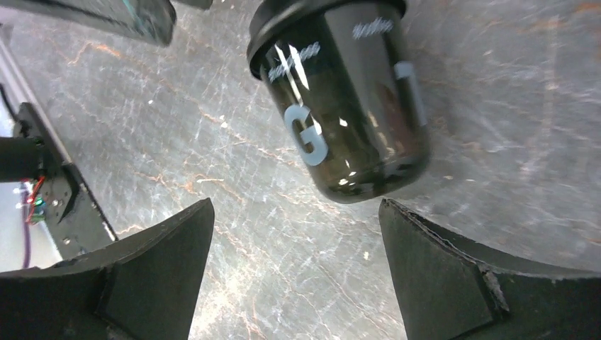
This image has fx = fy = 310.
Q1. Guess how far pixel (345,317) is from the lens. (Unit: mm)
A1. 221 mm.

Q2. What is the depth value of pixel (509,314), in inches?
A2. 2.3 in.

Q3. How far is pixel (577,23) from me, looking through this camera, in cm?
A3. 15.3 cm.

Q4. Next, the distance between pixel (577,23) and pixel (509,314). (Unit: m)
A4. 0.171 m.

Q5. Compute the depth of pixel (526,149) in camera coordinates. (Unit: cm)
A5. 16.5 cm.

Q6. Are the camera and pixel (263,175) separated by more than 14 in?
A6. No.

